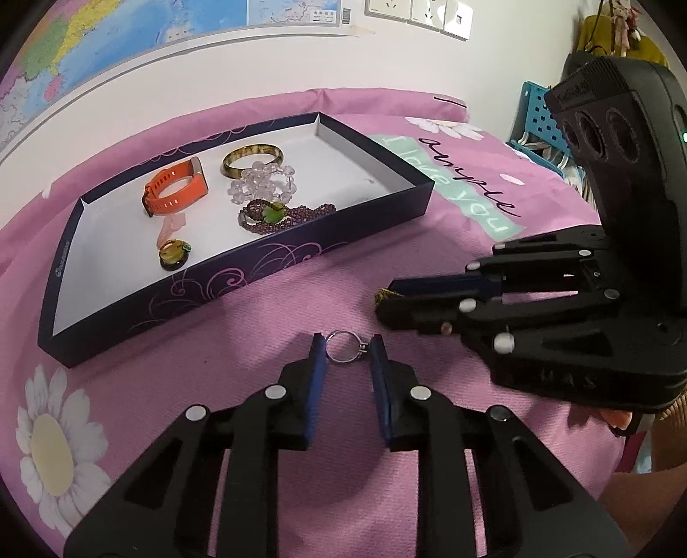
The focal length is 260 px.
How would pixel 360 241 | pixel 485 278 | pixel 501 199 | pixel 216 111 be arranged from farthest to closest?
pixel 216 111 > pixel 501 199 > pixel 360 241 > pixel 485 278

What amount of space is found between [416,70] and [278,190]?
399 millimetres

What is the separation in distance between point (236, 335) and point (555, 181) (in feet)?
1.488

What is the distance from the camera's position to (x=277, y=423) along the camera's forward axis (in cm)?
6.7

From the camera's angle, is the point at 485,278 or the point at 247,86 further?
the point at 247,86

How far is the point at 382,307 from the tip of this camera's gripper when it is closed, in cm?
2.7

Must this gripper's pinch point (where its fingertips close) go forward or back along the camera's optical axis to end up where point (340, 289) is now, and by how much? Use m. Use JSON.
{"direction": "forward", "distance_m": 0.021}

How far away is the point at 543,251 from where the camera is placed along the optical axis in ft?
0.365

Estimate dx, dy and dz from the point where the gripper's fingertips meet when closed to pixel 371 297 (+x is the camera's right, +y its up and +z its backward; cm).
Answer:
(1.5, 2.3, -1.9)

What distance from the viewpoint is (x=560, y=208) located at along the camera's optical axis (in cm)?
24.3

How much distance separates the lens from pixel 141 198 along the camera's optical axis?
19.3cm

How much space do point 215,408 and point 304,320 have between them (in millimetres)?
65

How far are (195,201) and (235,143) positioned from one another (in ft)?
0.304

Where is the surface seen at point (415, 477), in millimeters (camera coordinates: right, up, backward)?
(31, -89, -89)

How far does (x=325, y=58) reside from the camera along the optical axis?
11.48 inches

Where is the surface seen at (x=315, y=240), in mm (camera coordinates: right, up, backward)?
(-18, 22, -153)

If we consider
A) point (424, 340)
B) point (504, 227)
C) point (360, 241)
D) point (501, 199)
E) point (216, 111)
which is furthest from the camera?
point (216, 111)

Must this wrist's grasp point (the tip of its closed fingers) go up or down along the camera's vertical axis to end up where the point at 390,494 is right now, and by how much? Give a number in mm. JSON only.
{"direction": "down", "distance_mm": 59}

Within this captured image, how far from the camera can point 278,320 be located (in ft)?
0.445

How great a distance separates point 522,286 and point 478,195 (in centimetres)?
15.1

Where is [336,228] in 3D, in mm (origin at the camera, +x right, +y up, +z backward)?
(-6, 29, -156)

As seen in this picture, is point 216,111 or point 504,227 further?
point 216,111

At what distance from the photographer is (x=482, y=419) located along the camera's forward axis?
65 mm

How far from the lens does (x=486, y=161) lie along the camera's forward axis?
0.974 ft

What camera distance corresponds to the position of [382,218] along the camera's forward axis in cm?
17.4

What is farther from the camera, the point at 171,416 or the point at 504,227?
the point at 504,227

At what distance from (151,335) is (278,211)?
11.8cm
